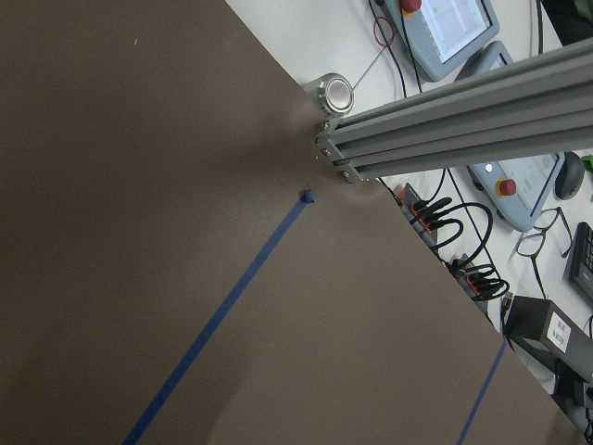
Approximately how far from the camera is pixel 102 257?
13.18 inches

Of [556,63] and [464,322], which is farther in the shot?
[464,322]

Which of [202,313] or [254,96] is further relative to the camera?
[254,96]

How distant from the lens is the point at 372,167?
0.429m

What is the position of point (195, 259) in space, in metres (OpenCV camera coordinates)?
(-0.088, 0.030, 0.377)

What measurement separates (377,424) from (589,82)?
0.403m

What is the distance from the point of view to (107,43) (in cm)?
33.9

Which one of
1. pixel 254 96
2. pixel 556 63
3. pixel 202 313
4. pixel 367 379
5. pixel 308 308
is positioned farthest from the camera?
pixel 367 379

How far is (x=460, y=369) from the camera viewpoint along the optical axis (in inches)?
22.63

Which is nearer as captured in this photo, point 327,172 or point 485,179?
point 327,172

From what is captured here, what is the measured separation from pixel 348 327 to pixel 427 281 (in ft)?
0.442

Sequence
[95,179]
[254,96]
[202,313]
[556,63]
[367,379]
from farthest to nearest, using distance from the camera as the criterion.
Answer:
1. [367,379]
2. [254,96]
3. [202,313]
4. [95,179]
5. [556,63]

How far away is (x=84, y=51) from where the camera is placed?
330mm

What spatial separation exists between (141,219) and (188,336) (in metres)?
0.109

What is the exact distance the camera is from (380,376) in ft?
1.626

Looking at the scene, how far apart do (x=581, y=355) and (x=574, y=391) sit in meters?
0.099

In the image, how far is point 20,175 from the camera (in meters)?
0.306

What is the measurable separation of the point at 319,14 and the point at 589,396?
2.955ft

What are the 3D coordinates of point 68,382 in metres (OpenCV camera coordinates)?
(-0.171, 0.118, 0.321)

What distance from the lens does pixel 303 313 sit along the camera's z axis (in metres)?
0.438

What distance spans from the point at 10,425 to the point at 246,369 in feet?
0.607

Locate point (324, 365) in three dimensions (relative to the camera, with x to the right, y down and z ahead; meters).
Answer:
(0.029, 0.147, 0.452)

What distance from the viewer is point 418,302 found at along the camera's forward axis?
0.531m
